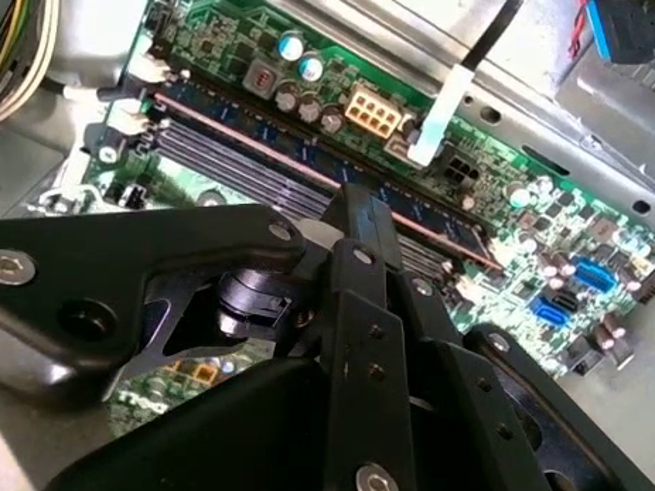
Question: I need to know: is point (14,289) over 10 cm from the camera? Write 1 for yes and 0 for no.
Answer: 0

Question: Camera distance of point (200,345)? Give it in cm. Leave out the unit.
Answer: 10.8

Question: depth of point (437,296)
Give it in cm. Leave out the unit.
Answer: 12.3

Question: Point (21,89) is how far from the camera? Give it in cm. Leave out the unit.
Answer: 19.8

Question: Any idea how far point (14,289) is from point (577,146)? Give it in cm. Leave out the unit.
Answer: 22.4

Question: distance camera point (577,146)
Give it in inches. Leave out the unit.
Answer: 9.2

